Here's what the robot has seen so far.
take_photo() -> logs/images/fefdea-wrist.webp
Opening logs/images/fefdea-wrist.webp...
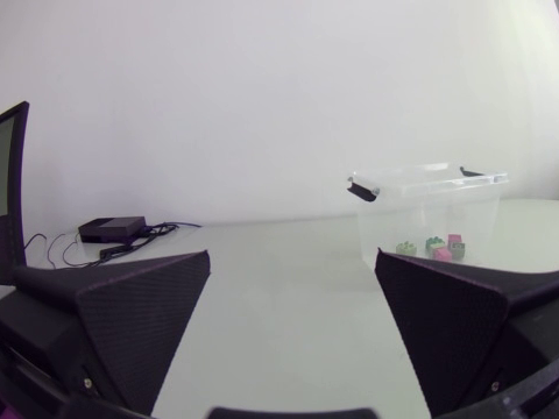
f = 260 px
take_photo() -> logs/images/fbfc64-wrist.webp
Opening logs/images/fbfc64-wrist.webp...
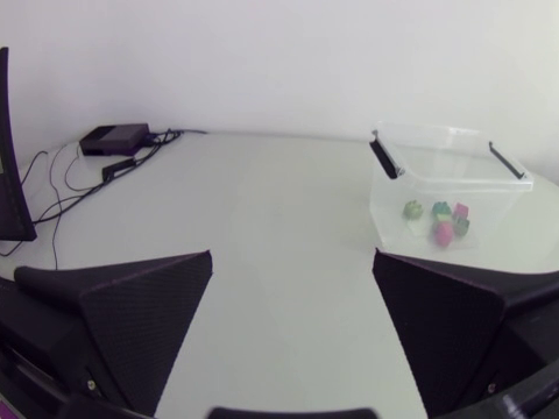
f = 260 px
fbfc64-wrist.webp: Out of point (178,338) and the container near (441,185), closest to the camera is point (178,338).
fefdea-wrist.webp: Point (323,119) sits 29 inches from the camera.
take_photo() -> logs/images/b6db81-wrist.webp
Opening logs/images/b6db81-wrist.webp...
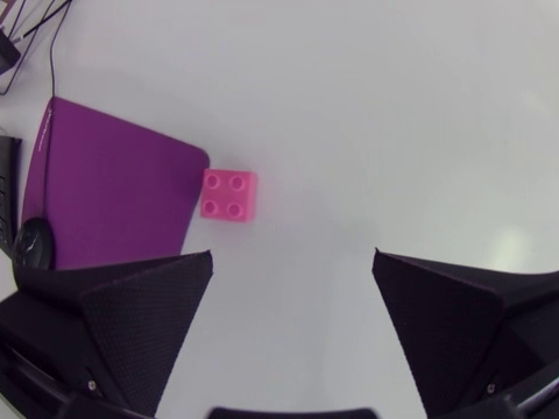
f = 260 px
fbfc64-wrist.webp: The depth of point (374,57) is 22 inches.
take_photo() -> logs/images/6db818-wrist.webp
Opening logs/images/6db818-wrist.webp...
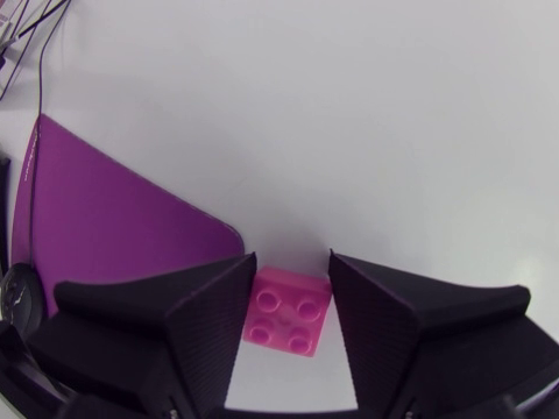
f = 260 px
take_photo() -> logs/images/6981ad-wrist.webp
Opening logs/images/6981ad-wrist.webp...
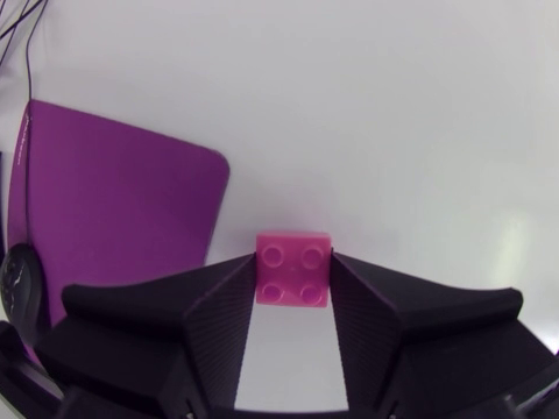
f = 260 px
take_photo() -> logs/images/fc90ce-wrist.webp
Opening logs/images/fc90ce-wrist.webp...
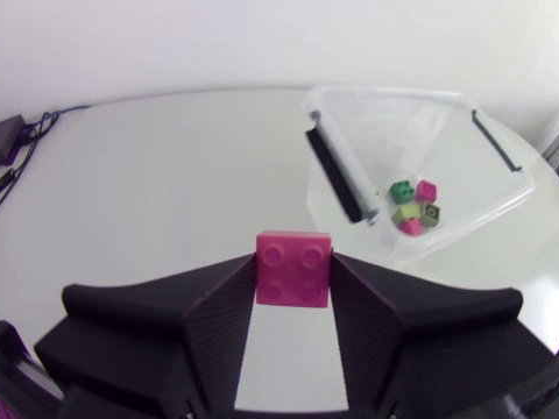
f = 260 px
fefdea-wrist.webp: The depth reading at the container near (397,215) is 14 inches.
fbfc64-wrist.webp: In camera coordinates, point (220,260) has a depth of 17 inches.
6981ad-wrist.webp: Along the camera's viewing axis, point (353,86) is 5 inches out.
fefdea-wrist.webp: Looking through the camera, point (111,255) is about 24 inches away.
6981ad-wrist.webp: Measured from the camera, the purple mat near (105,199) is 6 inches away.
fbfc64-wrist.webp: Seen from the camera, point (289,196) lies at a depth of 22 inches.
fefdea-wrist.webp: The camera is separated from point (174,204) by 33 inches.
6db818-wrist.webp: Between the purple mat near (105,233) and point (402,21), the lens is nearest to point (402,21).
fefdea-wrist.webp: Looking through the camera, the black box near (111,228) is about 28 inches away.
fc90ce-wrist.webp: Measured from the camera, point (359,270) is 3 inches away.
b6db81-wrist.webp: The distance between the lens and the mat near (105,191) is 8 inches.
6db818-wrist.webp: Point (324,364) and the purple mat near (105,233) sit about 6 inches from each other.
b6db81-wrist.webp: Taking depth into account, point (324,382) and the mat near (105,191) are 9 inches apart.
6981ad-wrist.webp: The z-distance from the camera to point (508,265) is 5 inches.
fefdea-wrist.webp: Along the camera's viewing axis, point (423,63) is 26 inches out.
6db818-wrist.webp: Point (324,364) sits 5 inches from the camera.
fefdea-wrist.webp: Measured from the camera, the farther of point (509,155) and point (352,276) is point (509,155).
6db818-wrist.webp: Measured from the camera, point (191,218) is 5 inches away.
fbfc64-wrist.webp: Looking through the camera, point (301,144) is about 28 inches away.
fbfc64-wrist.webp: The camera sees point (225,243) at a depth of 18 inches.
